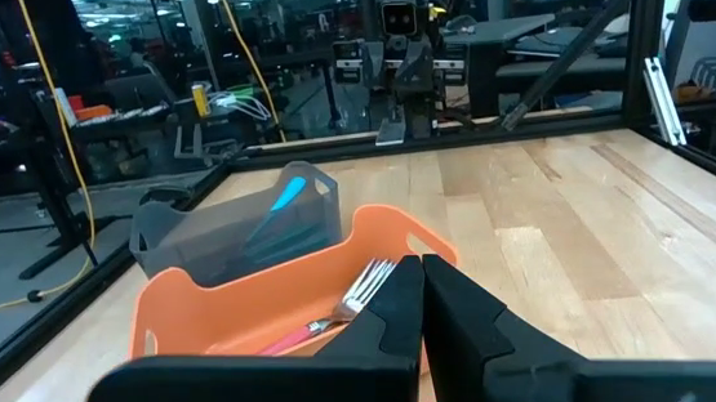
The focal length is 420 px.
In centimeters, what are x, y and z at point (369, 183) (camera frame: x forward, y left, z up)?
(62.5, -1.8, 2.6)

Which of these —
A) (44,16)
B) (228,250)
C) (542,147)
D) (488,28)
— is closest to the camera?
(228,250)

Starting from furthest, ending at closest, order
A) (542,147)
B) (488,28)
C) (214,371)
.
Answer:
(488,28), (542,147), (214,371)

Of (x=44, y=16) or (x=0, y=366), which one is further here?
(x=44, y=16)

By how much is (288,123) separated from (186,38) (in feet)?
3.267

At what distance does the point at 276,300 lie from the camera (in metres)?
0.359

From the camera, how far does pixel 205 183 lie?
719mm

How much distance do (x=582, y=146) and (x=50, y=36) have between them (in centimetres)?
368.4

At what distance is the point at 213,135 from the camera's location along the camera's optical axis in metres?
3.300

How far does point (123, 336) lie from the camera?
385 mm

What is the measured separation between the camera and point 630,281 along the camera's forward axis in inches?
13.35

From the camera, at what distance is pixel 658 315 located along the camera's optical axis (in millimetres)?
300

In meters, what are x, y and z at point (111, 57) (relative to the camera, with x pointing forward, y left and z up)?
(3.253, 1.877, 1.099)

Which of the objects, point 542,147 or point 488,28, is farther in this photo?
point 488,28

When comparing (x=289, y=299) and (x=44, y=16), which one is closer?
(x=289, y=299)

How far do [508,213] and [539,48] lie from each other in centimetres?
74.0

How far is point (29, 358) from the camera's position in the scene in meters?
0.377

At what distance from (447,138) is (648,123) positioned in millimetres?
329

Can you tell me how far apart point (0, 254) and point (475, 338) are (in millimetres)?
3445

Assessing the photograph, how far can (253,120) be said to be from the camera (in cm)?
230.9

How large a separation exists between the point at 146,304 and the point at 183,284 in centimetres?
3.2

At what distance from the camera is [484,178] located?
0.579 meters

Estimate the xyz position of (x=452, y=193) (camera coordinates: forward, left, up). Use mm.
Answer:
(551, -126, 9)
